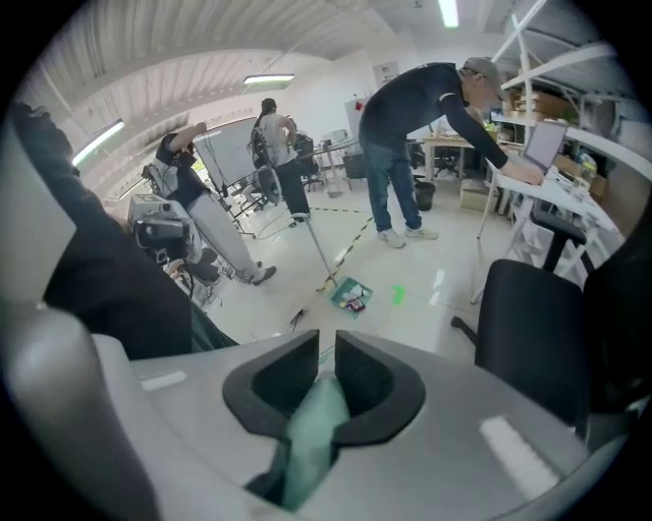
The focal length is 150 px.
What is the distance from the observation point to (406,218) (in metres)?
1.183

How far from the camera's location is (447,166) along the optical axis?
209.8 centimetres

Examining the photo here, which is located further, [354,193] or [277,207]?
[277,207]

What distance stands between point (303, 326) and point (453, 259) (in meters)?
1.229

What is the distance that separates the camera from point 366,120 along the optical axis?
711 millimetres

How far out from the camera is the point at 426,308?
829 millimetres

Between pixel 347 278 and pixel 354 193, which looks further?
pixel 354 193

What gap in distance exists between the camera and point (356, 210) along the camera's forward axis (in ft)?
6.308

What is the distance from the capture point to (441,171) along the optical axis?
222.0 cm

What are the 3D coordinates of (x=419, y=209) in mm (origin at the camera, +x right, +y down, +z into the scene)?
(1034, -541, 1552)

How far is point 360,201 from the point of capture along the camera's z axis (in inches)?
81.33

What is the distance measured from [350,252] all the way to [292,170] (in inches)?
46.95

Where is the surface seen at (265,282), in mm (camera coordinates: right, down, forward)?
(-607, 249, 1424)

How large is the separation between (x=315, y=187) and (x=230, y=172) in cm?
173.6

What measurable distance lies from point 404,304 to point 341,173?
3302 mm

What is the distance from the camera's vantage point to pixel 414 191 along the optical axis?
105.0 cm

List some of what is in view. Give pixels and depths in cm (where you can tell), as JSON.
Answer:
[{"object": "dustpan", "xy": [352, 296], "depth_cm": 103.5}, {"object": "green broom handle", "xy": [311, 427]}]

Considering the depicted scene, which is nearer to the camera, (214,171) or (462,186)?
(462,186)
